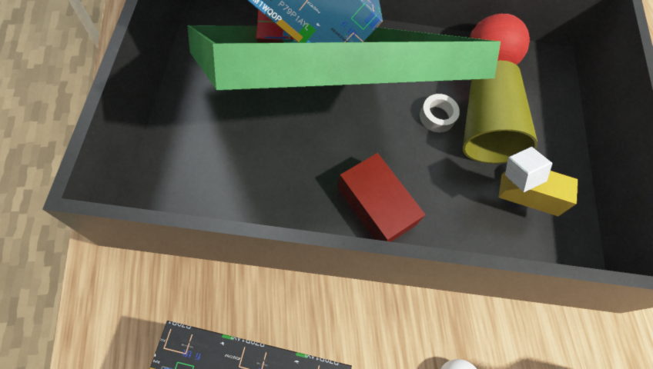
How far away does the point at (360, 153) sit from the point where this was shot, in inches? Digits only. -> 21.9
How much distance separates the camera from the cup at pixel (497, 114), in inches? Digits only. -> 19.8
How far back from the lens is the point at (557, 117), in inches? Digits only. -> 23.7
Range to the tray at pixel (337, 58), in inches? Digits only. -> 13.1
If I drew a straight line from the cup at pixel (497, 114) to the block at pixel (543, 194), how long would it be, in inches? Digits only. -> 4.1
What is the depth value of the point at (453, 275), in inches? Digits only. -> 16.9
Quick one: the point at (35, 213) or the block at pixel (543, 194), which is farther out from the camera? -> point at (35, 213)
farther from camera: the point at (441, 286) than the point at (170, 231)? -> Yep
